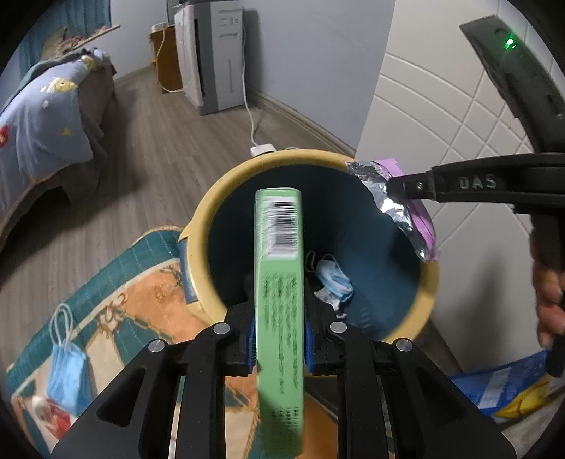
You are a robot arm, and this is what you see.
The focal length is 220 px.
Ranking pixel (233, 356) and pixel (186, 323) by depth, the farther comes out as pixel (186, 323).
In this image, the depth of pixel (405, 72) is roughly 231 mm.
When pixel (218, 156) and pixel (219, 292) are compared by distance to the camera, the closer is pixel (219, 292).
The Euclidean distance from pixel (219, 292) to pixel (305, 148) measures 667 mm.
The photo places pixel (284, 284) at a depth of 86 mm.
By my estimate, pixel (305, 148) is 726 mm from the camera.
